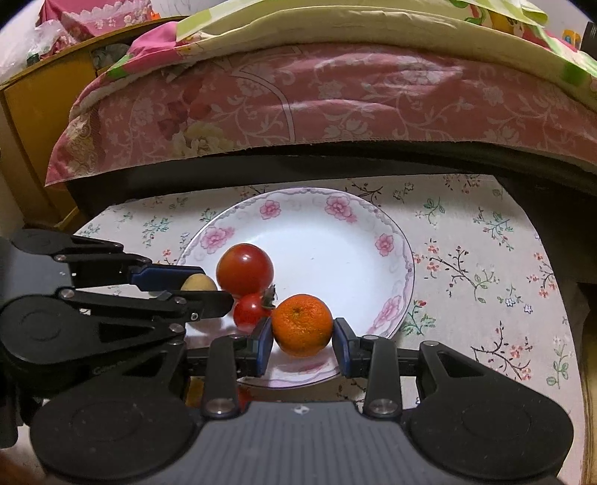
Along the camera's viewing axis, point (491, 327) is 168 mm out.
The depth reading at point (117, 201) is 382 mm.
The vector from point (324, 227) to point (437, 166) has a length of 130 mm.
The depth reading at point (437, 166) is 242 mm.
